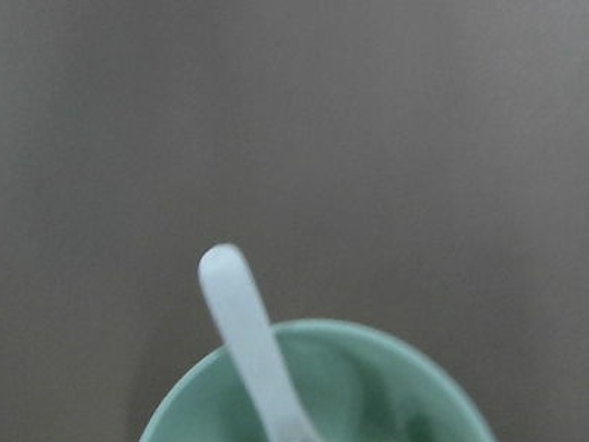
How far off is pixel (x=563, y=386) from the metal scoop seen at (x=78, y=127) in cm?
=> I can't see the metal scoop here.
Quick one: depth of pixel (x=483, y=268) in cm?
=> 28.8 cm.
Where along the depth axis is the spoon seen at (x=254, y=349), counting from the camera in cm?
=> 25.0 cm.
